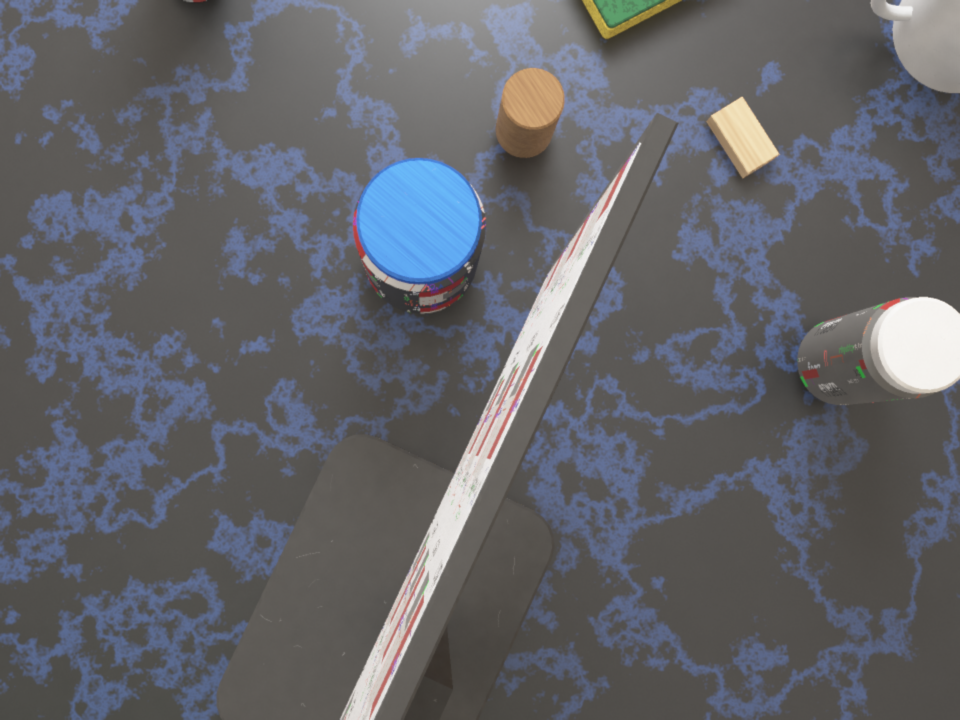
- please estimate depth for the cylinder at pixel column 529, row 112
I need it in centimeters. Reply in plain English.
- Its depth is about 72.3 cm.
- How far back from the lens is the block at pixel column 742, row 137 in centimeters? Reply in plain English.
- It's roughly 78.8 cm from the lens.
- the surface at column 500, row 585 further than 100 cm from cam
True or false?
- false
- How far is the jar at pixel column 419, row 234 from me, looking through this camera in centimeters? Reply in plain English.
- Its depth is about 64.9 cm.
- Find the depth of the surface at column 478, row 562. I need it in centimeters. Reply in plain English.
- That's 76.3 cm.
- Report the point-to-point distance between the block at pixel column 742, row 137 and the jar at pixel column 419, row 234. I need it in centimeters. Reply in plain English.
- About 27.5 cm apart.
